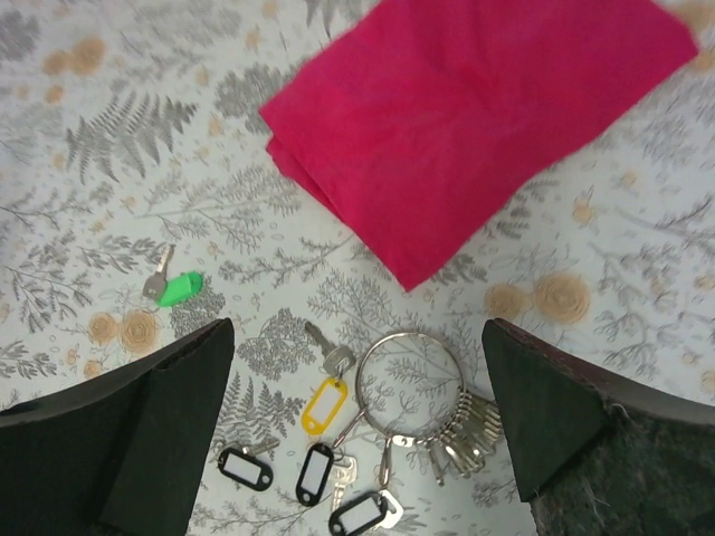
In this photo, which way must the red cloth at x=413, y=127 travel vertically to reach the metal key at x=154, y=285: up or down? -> down
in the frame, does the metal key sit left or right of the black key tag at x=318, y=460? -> left
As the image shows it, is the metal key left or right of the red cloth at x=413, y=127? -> left
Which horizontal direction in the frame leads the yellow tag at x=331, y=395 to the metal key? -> left
